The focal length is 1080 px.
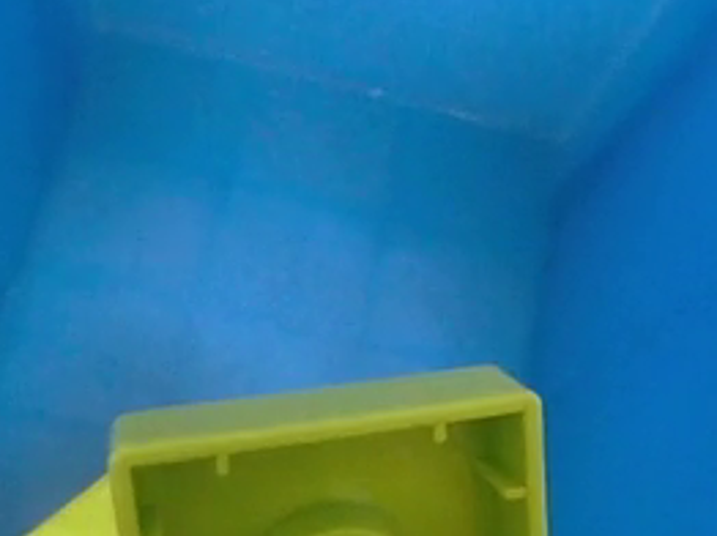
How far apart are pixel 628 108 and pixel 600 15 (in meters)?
0.024

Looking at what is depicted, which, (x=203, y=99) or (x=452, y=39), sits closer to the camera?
(x=452, y=39)

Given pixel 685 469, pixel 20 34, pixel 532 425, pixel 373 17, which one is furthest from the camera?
pixel 373 17

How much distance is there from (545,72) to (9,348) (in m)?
0.141

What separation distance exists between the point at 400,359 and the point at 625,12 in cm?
9.5

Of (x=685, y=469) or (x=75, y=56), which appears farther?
(x=75, y=56)

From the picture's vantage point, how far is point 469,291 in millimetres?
270

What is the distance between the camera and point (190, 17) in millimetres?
265

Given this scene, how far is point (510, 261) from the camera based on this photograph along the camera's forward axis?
0.274m

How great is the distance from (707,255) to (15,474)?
154 mm

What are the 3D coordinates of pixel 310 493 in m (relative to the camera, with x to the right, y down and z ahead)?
(-0.004, 0.018, 0.086)

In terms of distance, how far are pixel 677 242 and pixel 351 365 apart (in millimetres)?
91

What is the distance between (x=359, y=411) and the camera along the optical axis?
0.081 m

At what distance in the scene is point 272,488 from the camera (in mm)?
85

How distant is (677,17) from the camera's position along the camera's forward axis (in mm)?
222

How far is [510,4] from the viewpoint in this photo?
237 millimetres

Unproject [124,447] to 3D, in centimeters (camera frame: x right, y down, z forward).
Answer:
(-1.7, 1.3, 7.9)

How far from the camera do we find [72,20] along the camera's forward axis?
0.246 metres

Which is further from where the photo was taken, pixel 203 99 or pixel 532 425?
pixel 203 99

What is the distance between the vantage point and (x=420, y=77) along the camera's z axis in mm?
271

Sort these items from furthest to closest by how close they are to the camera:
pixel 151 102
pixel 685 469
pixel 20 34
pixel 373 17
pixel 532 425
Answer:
pixel 151 102, pixel 373 17, pixel 20 34, pixel 685 469, pixel 532 425

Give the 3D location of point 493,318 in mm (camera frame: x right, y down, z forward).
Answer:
(34, 13, 268)

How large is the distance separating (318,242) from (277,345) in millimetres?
29
